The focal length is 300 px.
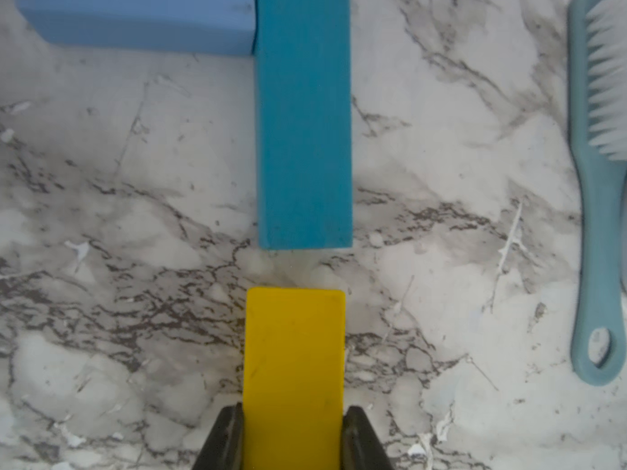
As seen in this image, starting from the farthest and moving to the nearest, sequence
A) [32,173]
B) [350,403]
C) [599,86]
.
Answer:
[599,86] → [350,403] → [32,173]

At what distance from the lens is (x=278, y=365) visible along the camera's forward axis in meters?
0.080

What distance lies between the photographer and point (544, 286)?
146mm

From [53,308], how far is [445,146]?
148mm

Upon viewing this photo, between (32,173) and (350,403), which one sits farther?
(350,403)

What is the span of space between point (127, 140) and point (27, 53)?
3.4 centimetres

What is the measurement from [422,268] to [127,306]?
0.108 m

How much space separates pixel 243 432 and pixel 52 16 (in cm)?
11.4

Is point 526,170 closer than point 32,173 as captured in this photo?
No

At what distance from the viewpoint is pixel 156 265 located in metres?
0.094

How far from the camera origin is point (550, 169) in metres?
0.146

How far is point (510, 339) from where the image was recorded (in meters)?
0.140

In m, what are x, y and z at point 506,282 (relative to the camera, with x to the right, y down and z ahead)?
(0.082, 0.019, 0.139)

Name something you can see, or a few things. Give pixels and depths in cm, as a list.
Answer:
- light-blue block (137,12): 8.0 cm
- teal block (304,112): 9.4 cm
- teal brush (607,207): 14.9 cm
- yellow block (293,346): 8.1 cm

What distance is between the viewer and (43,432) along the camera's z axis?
0.273 feet

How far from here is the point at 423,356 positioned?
12.7cm

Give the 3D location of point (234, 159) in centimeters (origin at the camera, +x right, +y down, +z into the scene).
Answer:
(-2.7, -2.4, 10.2)

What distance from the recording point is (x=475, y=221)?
13.4 centimetres
